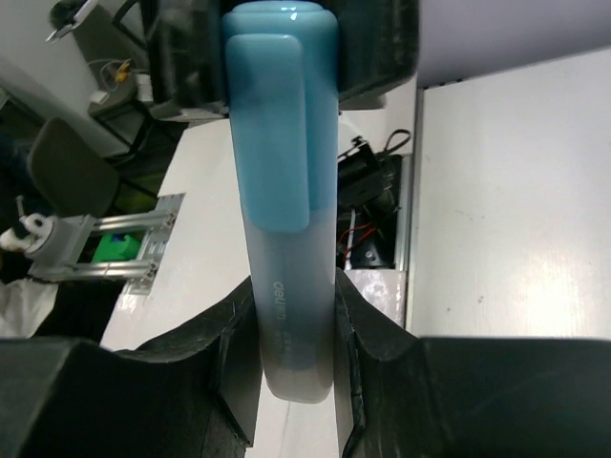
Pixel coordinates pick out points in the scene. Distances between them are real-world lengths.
Distance of the spot at pixel (513, 107) relative to the spot at pixel (565, 198)?
Answer: 181 mm.
Which is farther out, the spot at pixel (513, 107) or the spot at pixel (565, 198)?
Answer: The spot at pixel (513, 107).
If you stretched a string from the spot at pixel (154, 129) straight to the spot at pixel (164, 101), how long would it be?
Answer: 3032 mm.
